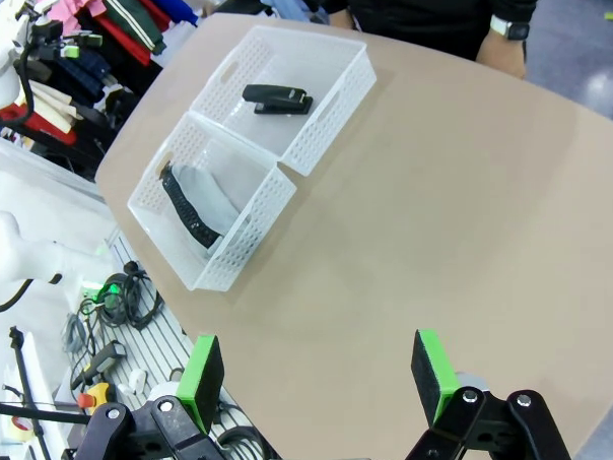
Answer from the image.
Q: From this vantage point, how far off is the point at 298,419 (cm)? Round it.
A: ~43 cm
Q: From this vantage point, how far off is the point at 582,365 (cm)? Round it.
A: ~28 cm
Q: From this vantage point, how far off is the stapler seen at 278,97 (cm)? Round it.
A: ~58 cm
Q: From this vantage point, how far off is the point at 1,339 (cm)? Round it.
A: ~149 cm
